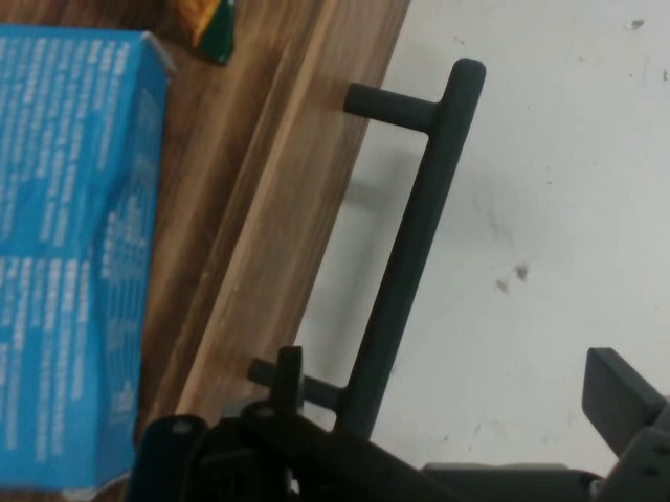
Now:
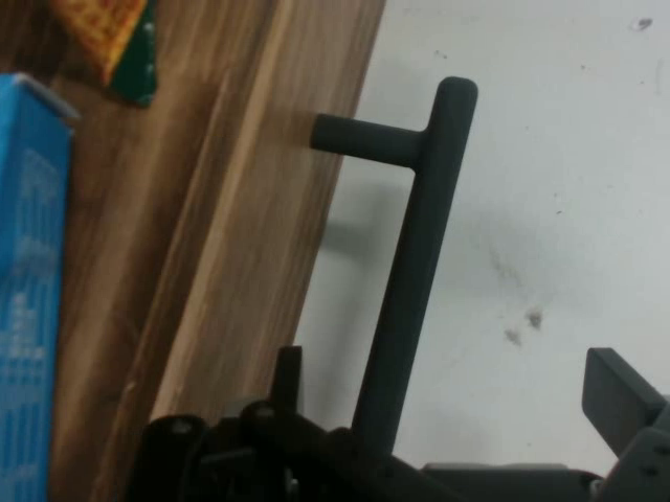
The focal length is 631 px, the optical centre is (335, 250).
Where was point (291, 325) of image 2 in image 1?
[316, 260]
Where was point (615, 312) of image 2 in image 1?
[589, 268]
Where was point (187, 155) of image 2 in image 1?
[255, 104]
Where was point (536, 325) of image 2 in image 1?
[522, 277]
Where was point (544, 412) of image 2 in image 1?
[522, 348]
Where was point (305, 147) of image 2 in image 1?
[339, 110]
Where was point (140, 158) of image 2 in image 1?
[218, 104]
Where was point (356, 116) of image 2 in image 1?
[383, 87]
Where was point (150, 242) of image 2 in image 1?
[223, 169]
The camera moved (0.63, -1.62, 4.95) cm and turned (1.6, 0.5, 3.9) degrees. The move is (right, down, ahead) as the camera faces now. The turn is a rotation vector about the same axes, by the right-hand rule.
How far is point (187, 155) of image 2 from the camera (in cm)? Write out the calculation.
In image 1: (255, 104)
Lens distortion: small
With the camera's turn undone = (255, 104) rotated by (-1.6, -0.5, -3.9) degrees = (241, 128)
Disparity in x = 241 - 187 = 54 px
Pixels from centre = 241 - 335 = -94 px
Depth = (focal length × move right - pixels from centre × move ahead) / disparity = (631 × 0.63 - (-94) × 4.95) / 54 = (397.53 - (-465.3)) / 54 = 862.83 / 54 = 16.0 cm
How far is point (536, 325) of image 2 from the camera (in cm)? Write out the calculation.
In image 1: (522, 277)
Lens distortion: small
With the camera's turn undone = (522, 277) rotated by (-1.6, -0.5, -3.9) degrees = (518, 282)
Disparity in y = 282 - 325 = -43 px
Pixels from centre = 282 - 250 = 32 px
Depth = (focal length × move down - pixels from centre × move ahead) / disparity = (631 × (-1.62) - 32 × 4.95) / (-43) = (-1022.22 - 158.4) / (-43) = -1180.62 / (-43) = 27.5 cm
